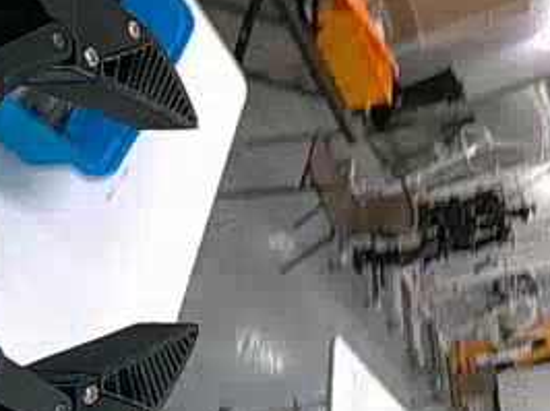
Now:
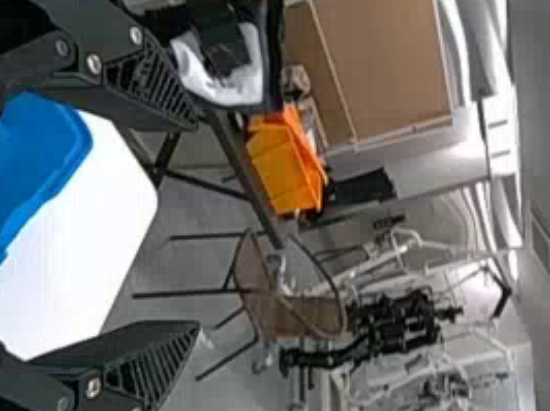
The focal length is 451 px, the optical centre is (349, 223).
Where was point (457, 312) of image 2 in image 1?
[529, 213]
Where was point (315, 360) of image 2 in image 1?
[386, 258]
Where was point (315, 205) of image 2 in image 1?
[386, 100]
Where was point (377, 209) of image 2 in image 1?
[445, 110]
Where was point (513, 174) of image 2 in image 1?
out of view
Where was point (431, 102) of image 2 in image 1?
out of view
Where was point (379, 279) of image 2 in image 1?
[449, 180]
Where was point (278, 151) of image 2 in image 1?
[348, 39]
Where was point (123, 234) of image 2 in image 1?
[223, 116]
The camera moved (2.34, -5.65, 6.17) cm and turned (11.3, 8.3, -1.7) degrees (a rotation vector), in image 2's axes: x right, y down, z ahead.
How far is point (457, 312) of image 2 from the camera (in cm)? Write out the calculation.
Match in image 1: (529, 213)
Lens distortion: small
Without the rotation = (529, 213) rotated by (-11.3, -8.3, 1.7) degrees = (458, 306)
Parallax in y = 306 - 312 = -6 px, too small to triangulate
Depth ≈ 312.3 cm
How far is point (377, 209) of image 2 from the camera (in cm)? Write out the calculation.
Match in image 1: (445, 110)
Lens distortion: small
Without the rotation = (445, 110) rotated by (-11.3, -8.3, 1.7) degrees = (378, 204)
Parallax in y = 204 - 209 = -5 px, too small to triangulate
Depth ≈ 518.4 cm
